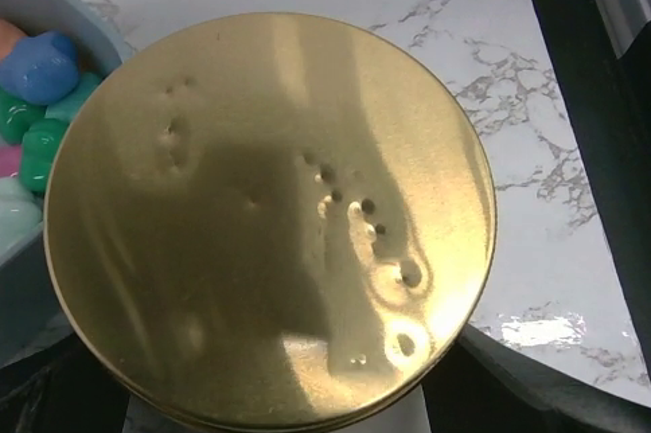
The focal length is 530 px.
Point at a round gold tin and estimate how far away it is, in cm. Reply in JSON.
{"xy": [269, 207], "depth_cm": 9.4}
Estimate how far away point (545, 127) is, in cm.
17.6
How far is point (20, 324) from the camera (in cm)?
14.1
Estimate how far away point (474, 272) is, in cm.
9.0
